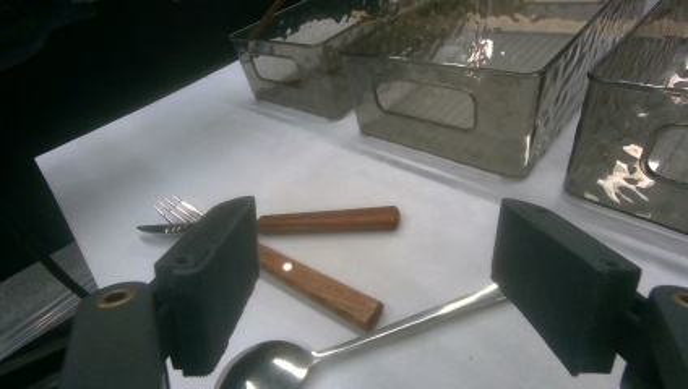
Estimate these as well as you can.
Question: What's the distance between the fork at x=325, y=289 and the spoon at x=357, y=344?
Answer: 3.3 cm.

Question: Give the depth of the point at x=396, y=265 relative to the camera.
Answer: 20.9 cm.

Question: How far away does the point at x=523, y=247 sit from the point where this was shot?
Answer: 8.7 cm.

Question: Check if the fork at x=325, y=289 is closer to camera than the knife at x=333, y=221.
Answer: Yes.

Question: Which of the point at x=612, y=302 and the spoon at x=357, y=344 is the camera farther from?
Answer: The spoon at x=357, y=344.

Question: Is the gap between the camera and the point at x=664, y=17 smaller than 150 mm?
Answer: No.

